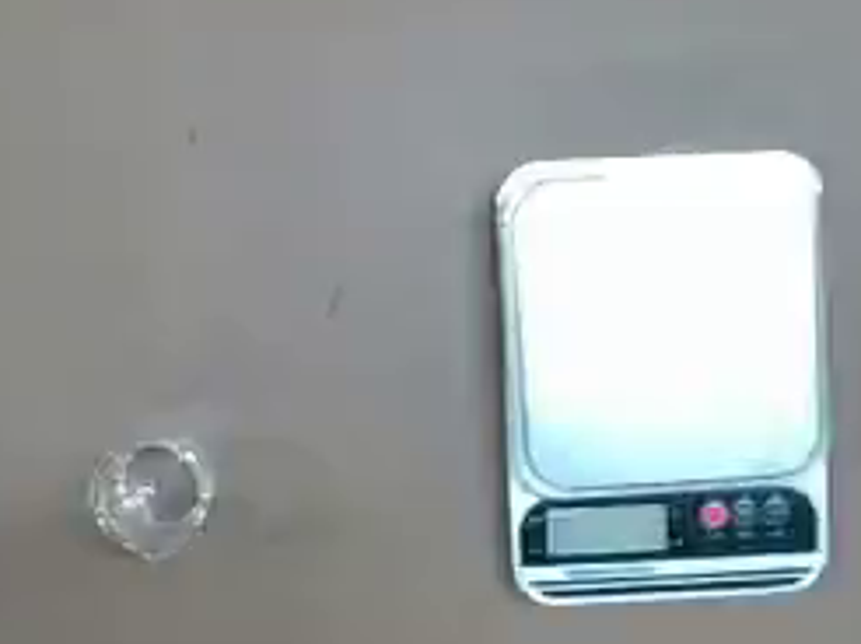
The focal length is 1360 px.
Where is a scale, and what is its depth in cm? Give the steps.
Pixel: (663, 274)
Edges: (657, 155), (672, 596)
Size in pixels = √((672 − 657)² + (596 − 155)²) = 441 px
Physical size ≈ 20.1 cm
Depth = focal length × physical size / size in pixels = 1360 × 20.1 / 441 = 62.0 cm
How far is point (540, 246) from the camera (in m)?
0.60
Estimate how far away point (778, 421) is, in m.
0.61
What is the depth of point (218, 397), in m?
0.64
